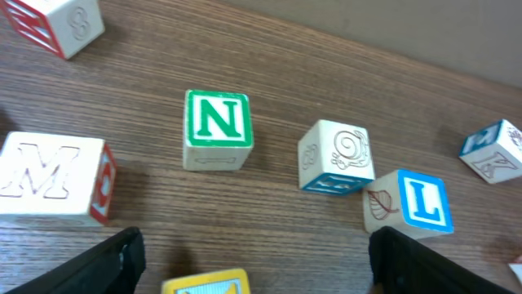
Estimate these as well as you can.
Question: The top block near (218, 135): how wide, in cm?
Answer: Just about 3.1 cm.

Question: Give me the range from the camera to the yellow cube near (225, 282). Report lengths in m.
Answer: Around 0.094 m.

